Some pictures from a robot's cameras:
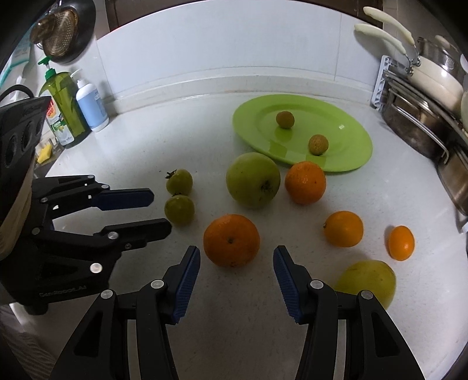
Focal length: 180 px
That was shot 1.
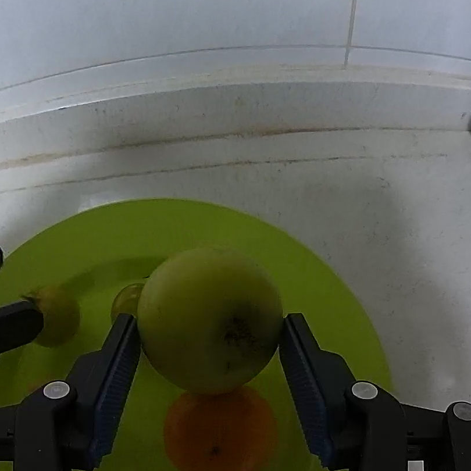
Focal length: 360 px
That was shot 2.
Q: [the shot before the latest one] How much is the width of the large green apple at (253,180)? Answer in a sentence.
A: For the large green apple at (253,180), the width is 4.8 centimetres.
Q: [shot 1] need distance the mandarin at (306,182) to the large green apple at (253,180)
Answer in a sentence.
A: Taking depth into account, the mandarin at (306,182) and the large green apple at (253,180) are 4.9 centimetres apart.
